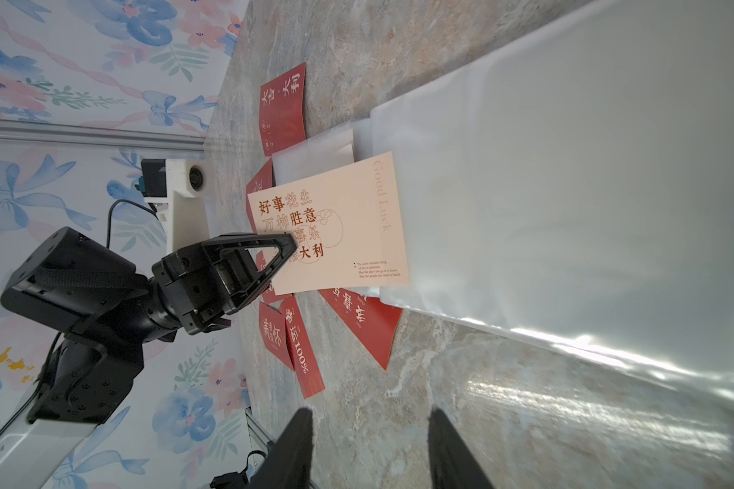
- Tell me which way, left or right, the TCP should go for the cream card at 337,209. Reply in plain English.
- With the gripper as reference, the cream card at 337,209 sits to the left.
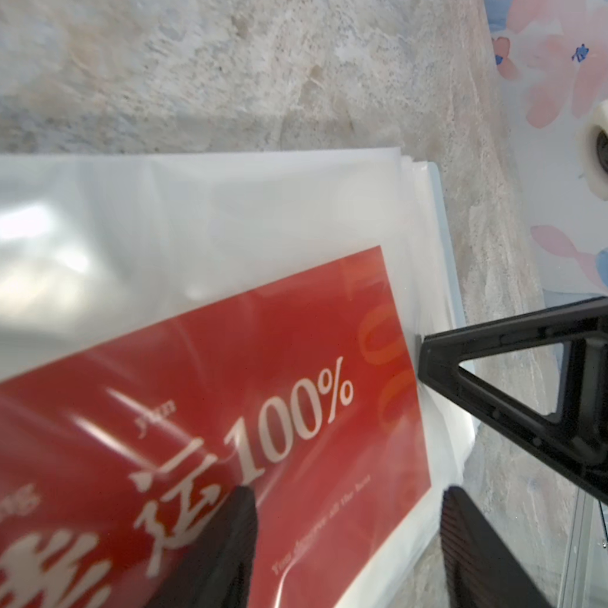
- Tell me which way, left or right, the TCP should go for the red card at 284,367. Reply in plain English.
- With the gripper as reference, the red card at 284,367 sits to the left.
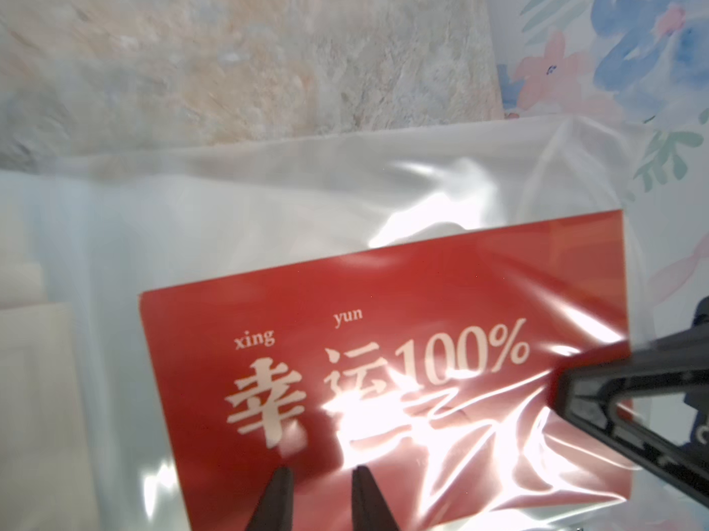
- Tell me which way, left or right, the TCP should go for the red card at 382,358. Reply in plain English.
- With the gripper as reference, the red card at 382,358 sits to the right.
